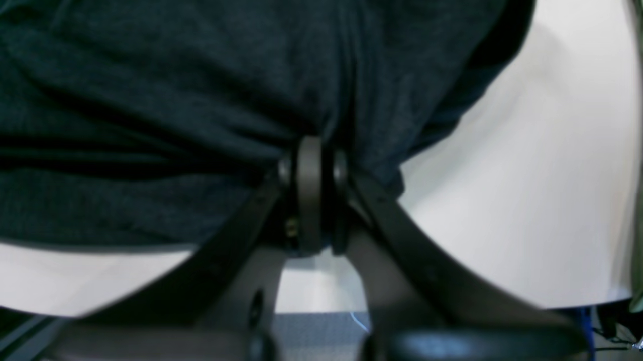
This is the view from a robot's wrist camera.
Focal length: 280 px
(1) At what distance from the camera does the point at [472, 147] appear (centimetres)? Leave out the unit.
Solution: 15.0
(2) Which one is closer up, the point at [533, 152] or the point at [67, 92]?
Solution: point at [67, 92]
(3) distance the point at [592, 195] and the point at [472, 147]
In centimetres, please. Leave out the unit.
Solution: 9.0
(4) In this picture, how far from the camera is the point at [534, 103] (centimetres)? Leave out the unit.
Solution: 15.6
